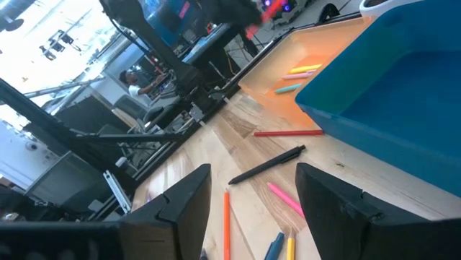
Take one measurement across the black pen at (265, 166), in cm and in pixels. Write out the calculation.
Actual size ≈ 14.1 cm
Edge pixels: (229, 184), (305, 148)
Size in the image = sqrt((305 - 229)^2 + (184 - 148)^2) = 84 px
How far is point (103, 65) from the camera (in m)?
3.569
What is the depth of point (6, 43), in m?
3.189
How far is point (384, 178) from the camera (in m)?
0.231
